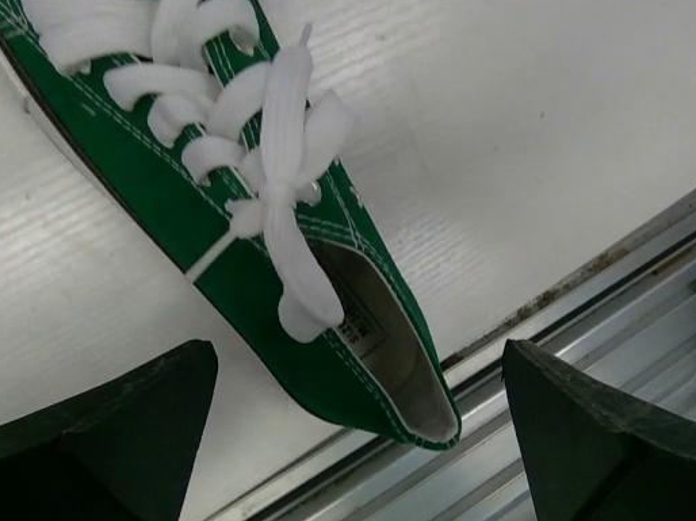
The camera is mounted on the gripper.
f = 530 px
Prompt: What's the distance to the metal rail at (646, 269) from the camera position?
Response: Close to 0.28 metres.

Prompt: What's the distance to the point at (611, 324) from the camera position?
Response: Close to 0.27 metres.

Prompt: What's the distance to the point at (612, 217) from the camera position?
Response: Close to 0.27 metres.

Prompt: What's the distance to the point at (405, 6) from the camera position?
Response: Close to 0.24 metres.

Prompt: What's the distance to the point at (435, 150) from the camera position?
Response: Close to 0.24 metres.

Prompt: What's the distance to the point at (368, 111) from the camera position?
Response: Close to 0.24 metres.

